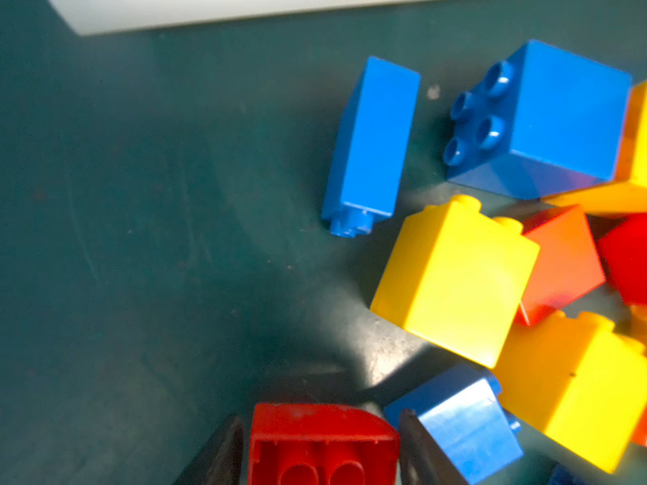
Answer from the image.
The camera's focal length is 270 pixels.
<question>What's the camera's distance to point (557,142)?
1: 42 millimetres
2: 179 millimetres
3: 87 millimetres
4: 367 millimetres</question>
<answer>3</answer>
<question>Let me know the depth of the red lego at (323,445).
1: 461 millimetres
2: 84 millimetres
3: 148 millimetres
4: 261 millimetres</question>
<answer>2</answer>
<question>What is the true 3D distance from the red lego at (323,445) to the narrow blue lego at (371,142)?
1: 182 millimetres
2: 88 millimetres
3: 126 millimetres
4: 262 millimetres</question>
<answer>2</answer>
